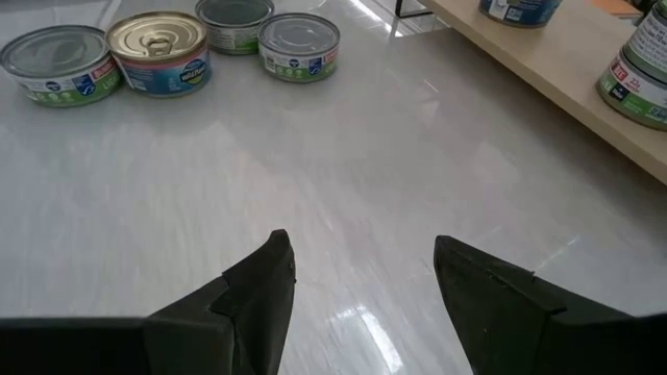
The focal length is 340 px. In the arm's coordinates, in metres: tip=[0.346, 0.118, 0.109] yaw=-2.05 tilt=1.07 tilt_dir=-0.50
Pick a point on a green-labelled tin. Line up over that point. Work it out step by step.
Green-labelled tin: at (56, 58)
Spot straight below the gripper: (350, 349)
Offset right in the image ≈ -0.255 m
Offset up in the image ≈ 0.221 m
Image right, in the arm's axes = (cos(yaw), sin(yaw)) = (cos(-2.05), sin(-2.05)) = (-0.461, -0.887)
Image up, in the arm's axes = (-sin(yaw), cos(yaw)) = (0.887, -0.461)
Move = offset right × image right + offset up × image up = -0.255 × (-0.461, -0.887) + 0.221 × (0.887, -0.461) = (0.314, 0.124) m
Goal = tip + move = (0.346, 0.118) + (0.314, 0.124) = (0.660, 0.242) m
Length of the move = √(0.314² + 0.124²) = 0.338 m
Lined up before the move (within 0.02 m)? 0.338 ≥ 0.02, so no
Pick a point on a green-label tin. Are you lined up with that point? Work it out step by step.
Green-label tin: at (631, 92)
Spot straight below the gripper: (350, 349)
Offset right in the image ≈ 0.221 m
Offset up in the image ≈ 0.173 m
Image right, in the arm's axes = (cos(yaw), sin(yaw)) = (cos(-2.05), sin(-2.05)) = (-0.461, -0.887)
Image up, in the arm's axes = (-sin(yaw), cos(yaw)) = (0.887, -0.461)
Move = offset right × image right + offset up × image up = 0.221 × (-0.461, -0.887) + 0.173 × (0.887, -0.461) = (0.052, -0.276) m
Goal = tip + move = (0.346, 0.118) + (0.052, -0.276) = (0.398, -0.158) m
Length of the move = √(0.052² + (-0.276)²) = 0.281 m
Lined up (within 0.02 m)? 0.281 ≥ 0.02, so no
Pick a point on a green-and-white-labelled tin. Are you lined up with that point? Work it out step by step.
Green-and-white-labelled tin: at (232, 17)
Spot straight below the gripper: (350, 349)
Offset right in the image ≈ -0.123 m
Offset up in the image ≈ 0.323 m
Image right, in the arm's axes = (cos(yaw), sin(yaw)) = (cos(-2.05), sin(-2.05)) = (-0.461, -0.887)
Image up, in the arm's axes = (-sin(yaw), cos(yaw)) = (0.887, -0.461)
Move = offset right × image right + offset up × image up = -0.123 × (-0.461, -0.887) + 0.323 × (0.887, -0.461) = (0.343, -0.040) m
Goal = tip + move = (0.346, 0.118) + (0.343, -0.040) = (0.689, 0.078) m
Length of the move = √(0.343² + (-0.040)²) = 0.345 m
Lined up (within 0.02 m)? 0.345 ≥ 0.02, so no
